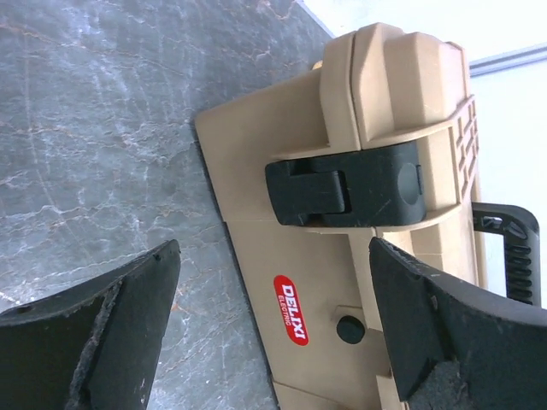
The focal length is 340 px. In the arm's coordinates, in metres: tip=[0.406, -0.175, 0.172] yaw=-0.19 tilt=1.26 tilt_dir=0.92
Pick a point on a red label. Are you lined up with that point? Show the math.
Red label: at (285, 289)
Going straight down, the gripper lands at: (97, 254)
Error right in the picture ≈ 0.147 m
Error up in the picture ≈ -0.033 m
Picture right, in the arm's axes = (cos(yaw), sin(yaw)) = (cos(-0.19), sin(-0.19)) = (0.982, -0.189)
Picture up, in the arm's axes = (-sin(yaw), cos(yaw)) = (0.189, 0.982)
Move = error right × picture right + error up × picture up = 0.147 × (0.982, -0.189) + (-0.033) × (0.189, 0.982) = (0.138, -0.060) m
Target = tip + move = (0.406, -0.175) + (0.138, -0.060) = (0.544, -0.235) m
Length of the move = √(0.138² + (-0.060)²) = 0.150 m
Lined up (within 0.02 m)? 0.150 ≥ 0.02, so no
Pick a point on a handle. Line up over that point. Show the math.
Handle: at (509, 221)
Going straight down, the gripper lands at: (97, 254)
Error right in the picture ≈ 0.211 m
Error up in the picture ≈ 0.025 m
Picture right, in the arm's axes = (cos(yaw), sin(yaw)) = (cos(-0.19), sin(-0.19)) = (0.982, -0.189)
Picture up, in the arm's axes = (-sin(yaw), cos(yaw)) = (0.189, 0.982)
Move = error right × picture right + error up × picture up = 0.211 × (0.982, -0.189) + 0.025 × (0.189, 0.982) = (0.212, -0.015) m
Target = tip + move = (0.406, -0.175) + (0.212, -0.015) = (0.618, -0.190) m
Length of the move = √(0.212² + (-0.015)²) = 0.213 m
Lined up before the move (within 0.02 m)? 0.213 ≥ 0.02, so no
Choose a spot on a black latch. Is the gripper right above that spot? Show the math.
Black latch: at (369, 187)
Going straight down, the gripper lands at: (97, 254)
Error right in the picture ≈ 0.073 m
Error up in the picture ≈ 0.039 m
Picture right, in the arm's axes = (cos(yaw), sin(yaw)) = (cos(-0.19), sin(-0.19)) = (0.982, -0.189)
Picture up, in the arm's axes = (-sin(yaw), cos(yaw)) = (0.189, 0.982)
Move = error right × picture right + error up × picture up = 0.073 × (0.982, -0.189) + 0.039 × (0.189, 0.982) = (0.079, 0.025) m
Target = tip + move = (0.406, -0.175) + (0.079, 0.025) = (0.485, -0.150) m
Length of the move = √(0.079² + 0.025²) = 0.083 m
Lined up (within 0.02 m)? 0.083 ≥ 0.02, so no
